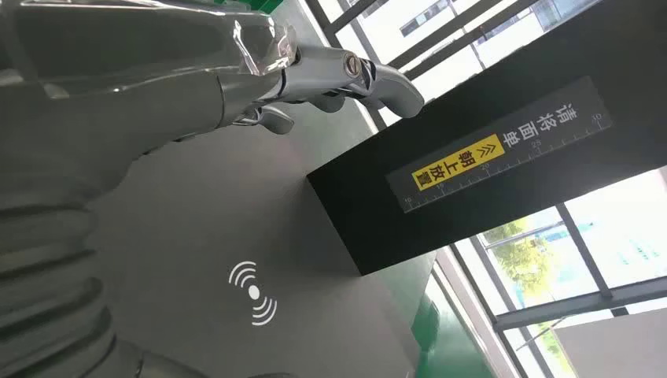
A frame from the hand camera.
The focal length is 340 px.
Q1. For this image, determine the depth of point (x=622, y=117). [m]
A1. ~0.269 meters

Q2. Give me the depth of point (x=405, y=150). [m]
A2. ~0.361 meters

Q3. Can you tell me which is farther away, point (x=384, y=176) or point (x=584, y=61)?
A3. point (x=384, y=176)

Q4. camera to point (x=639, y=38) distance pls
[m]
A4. ~0.255 meters

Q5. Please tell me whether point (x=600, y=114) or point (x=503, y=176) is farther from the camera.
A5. point (x=503, y=176)

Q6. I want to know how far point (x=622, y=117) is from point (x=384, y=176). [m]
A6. ~0.210 meters

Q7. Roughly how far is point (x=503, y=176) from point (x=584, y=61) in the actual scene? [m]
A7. ~0.111 meters

